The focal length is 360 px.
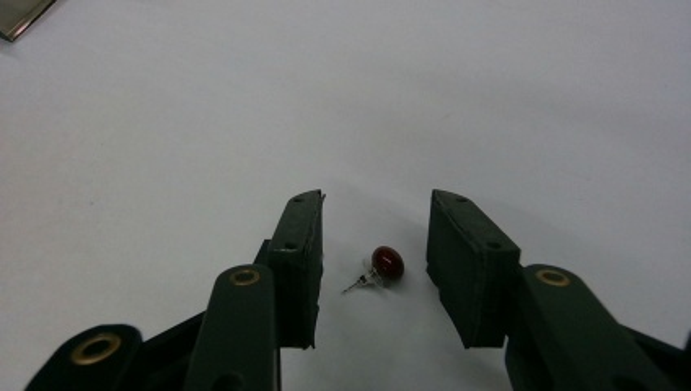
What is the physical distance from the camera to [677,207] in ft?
0.38

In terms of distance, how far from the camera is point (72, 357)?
0.05m

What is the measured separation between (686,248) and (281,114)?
14.8cm

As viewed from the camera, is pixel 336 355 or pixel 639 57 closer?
pixel 336 355

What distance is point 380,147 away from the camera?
0.452 ft

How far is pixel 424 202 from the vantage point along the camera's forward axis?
0.12m

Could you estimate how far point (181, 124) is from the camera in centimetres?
15.3

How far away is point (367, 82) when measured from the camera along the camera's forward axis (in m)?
0.15

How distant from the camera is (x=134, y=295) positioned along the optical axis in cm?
12.0

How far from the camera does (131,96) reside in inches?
6.42

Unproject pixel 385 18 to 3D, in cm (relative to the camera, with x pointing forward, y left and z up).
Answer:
(17.1, -2.0, 8.6)

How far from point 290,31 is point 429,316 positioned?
144mm

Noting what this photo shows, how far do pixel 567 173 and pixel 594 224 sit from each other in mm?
20

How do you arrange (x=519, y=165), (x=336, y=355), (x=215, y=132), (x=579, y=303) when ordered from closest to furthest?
1. (x=579, y=303)
2. (x=336, y=355)
3. (x=519, y=165)
4. (x=215, y=132)

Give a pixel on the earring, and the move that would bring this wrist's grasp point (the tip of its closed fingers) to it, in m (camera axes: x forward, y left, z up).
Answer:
(380, 267), offset (-0.001, -0.002, -0.016)

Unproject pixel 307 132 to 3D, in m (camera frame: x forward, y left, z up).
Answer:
(0.144, 0.015, 0.025)

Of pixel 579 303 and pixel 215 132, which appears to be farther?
pixel 215 132

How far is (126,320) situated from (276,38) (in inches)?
5.35
